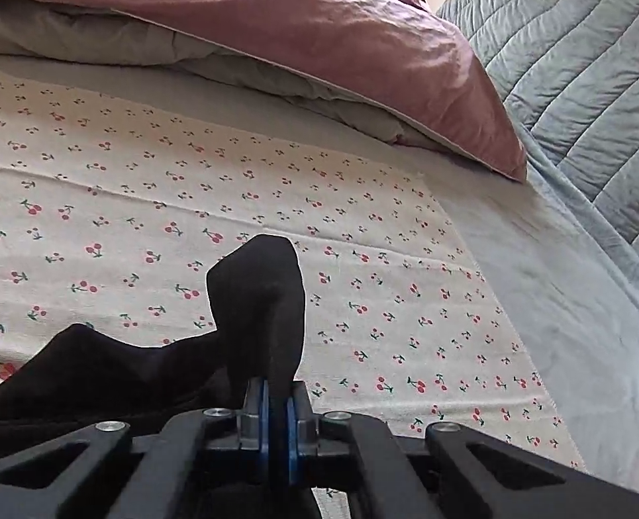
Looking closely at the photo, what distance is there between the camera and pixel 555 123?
3.421 ft

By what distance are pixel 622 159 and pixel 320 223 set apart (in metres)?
0.783

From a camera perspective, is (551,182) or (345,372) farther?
(551,182)

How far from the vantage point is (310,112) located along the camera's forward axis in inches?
27.10

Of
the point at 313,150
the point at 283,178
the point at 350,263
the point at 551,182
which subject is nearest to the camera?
the point at 350,263

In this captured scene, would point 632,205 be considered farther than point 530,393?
Yes

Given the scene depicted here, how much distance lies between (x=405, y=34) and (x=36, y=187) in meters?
0.600

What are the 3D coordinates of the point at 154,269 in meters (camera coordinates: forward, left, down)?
(0.336, 0.116, 0.007)

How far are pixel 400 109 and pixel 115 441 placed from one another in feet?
2.307

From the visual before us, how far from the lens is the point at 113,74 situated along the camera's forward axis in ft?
1.713

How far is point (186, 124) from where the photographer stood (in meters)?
0.516

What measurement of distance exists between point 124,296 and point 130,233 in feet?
0.212

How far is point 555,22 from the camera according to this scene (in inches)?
43.27

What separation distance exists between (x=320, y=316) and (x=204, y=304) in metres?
0.094

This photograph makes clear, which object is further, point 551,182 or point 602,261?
point 551,182

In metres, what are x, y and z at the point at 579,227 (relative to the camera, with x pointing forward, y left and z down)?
(0.885, -0.517, -0.067)

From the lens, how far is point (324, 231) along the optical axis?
0.475 meters

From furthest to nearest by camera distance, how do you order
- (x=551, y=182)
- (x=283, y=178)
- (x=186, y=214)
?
(x=551, y=182) > (x=283, y=178) > (x=186, y=214)

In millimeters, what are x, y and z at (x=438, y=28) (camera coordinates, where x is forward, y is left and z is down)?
(829, -227, -426)

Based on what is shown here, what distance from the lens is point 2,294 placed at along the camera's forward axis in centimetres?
25.7

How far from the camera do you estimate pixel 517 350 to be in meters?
0.483

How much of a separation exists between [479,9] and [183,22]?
113.6 cm

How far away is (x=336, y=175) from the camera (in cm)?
57.4
